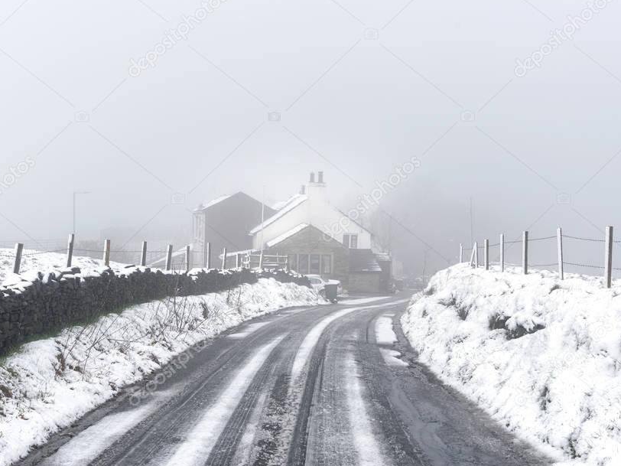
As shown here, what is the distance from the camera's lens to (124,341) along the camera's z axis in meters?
11.8

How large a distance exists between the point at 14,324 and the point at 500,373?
27.1 feet

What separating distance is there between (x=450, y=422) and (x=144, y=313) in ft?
30.7

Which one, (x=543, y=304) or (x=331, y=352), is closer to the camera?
(x=543, y=304)

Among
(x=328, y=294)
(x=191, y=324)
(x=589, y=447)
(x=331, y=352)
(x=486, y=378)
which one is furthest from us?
(x=328, y=294)

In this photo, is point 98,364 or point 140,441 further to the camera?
point 98,364

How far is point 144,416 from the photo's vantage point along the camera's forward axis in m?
7.98

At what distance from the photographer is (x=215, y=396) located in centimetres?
910

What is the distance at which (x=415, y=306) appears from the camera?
21.7 metres

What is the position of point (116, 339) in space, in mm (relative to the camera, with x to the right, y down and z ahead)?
(-4120, 2269, 11665)

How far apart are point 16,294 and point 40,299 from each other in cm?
99

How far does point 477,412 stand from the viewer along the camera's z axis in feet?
28.2

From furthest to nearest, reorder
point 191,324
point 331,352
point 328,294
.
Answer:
point 328,294
point 191,324
point 331,352

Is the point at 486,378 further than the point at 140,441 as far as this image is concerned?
Yes

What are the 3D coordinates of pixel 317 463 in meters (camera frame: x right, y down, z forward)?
(0.08, 2.61, 6.10)

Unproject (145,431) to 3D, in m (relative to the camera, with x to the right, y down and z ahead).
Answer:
(-2.19, 2.65, 7.28)

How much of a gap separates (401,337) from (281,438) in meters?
10.6

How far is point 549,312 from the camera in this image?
32.2 feet

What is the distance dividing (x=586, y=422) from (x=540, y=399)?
1221 mm

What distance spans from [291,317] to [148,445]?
53.5 feet

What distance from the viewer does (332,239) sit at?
56075 millimetres

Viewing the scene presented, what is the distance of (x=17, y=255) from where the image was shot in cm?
1310

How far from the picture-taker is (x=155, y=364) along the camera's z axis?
11.7 metres
